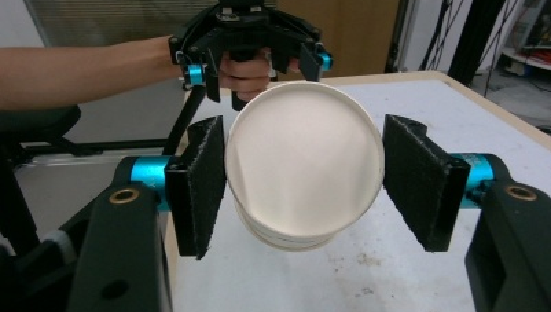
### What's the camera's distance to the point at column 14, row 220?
Close to 54.6 cm.

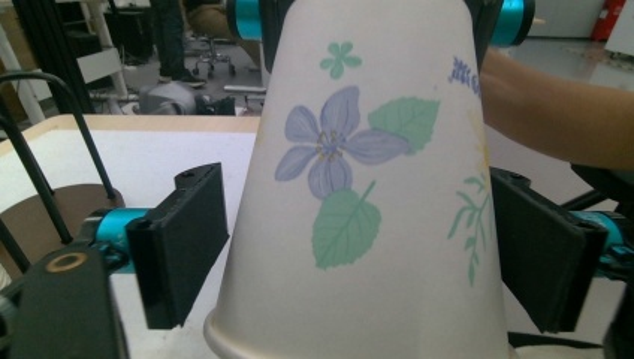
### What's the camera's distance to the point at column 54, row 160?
Close to 42.0 cm.

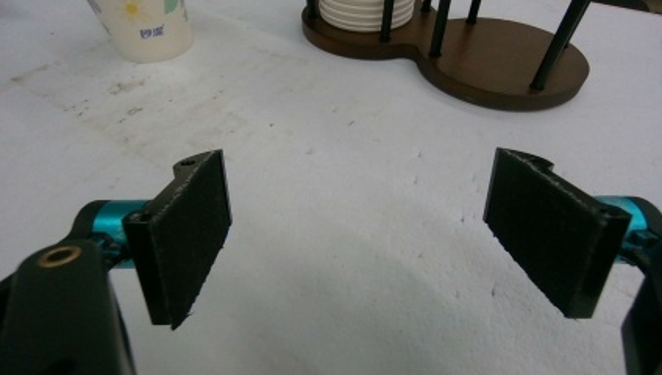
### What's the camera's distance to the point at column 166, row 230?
Close to 7.2 cm.

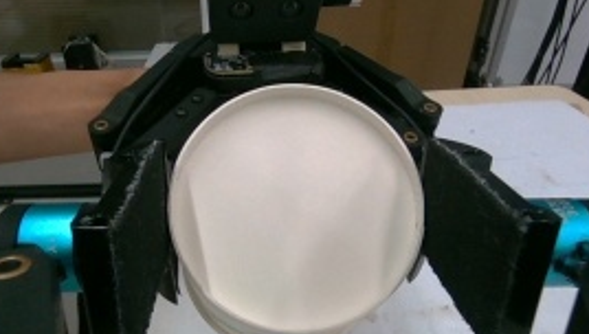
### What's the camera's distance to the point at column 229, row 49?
Close to 20.1 cm.

